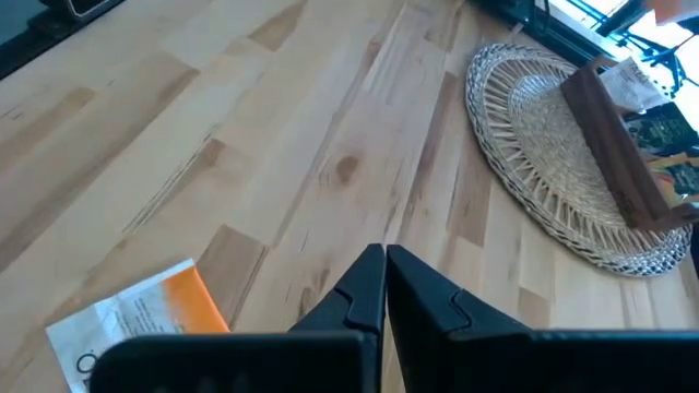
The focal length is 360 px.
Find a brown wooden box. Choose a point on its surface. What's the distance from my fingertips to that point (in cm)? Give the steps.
Where the fingertips would meet: pixel (389, 258), depth ≈ 10.9 cm
Brown wooden box: pixel (647, 211), depth ≈ 42.9 cm
Ahead = object depth − fingertip depth = 42.9 − 10.9 = 32.0 cm
Right of the fingertips ≈ 34.6 cm
Down from the fingertips ≈ -0.3 cm
Total distance = √(ahead² + right² + down²) = √(32.0² + 34.6² + (-0.3)²) = 47.1 cm
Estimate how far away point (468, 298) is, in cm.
7.1
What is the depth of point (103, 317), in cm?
20.7
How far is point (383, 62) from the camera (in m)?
0.42
